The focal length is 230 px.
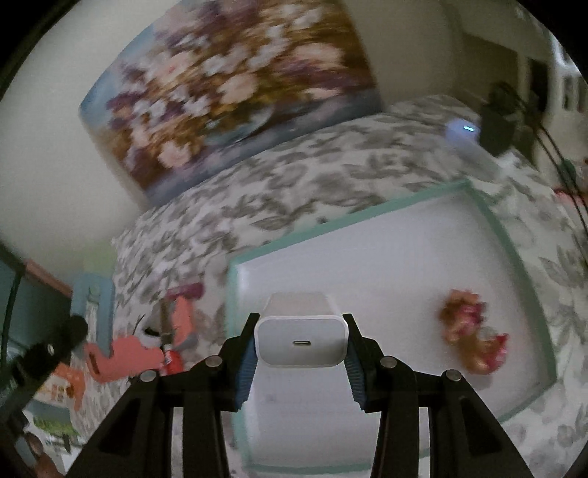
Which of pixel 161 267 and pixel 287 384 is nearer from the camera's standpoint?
pixel 287 384

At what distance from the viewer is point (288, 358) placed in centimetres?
9.7

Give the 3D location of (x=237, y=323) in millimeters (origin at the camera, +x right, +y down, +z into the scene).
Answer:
(-65, 68, 230)

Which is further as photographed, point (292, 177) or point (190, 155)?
point (190, 155)

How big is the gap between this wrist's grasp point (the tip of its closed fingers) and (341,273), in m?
0.111

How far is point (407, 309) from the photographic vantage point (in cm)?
18.6

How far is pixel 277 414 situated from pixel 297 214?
0.241m

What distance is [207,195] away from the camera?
42.2 centimetres

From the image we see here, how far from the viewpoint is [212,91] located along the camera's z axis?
1.040ft

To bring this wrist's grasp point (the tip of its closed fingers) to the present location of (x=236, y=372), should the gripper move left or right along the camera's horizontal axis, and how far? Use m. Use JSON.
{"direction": "left", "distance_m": 0.024}

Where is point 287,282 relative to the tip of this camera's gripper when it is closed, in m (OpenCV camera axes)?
(-0.013, -0.011, 0.120)

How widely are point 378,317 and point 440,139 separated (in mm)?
296

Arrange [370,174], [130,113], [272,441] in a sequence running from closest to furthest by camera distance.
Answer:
[272,441], [370,174], [130,113]

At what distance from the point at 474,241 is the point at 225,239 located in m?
0.327

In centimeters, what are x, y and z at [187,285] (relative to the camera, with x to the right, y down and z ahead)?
(-16.3, 3.9, 30.5)

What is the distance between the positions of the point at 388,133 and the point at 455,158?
0.123 m

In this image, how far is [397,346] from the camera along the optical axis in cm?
17.5

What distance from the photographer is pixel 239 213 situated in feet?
1.141

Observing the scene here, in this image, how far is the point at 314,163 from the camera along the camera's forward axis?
1.111 ft

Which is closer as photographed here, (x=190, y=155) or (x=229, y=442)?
(x=229, y=442)

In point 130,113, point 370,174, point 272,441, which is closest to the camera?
point 272,441

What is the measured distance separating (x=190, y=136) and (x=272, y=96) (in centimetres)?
19.0

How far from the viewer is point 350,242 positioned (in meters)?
0.241

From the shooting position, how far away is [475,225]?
0.623 feet

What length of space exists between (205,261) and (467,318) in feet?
1.094

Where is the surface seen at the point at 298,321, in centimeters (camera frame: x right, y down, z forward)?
(0.0, 2.7, 9.6)

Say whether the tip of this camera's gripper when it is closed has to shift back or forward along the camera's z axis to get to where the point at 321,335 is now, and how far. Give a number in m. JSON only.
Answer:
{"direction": "back", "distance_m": 0.033}
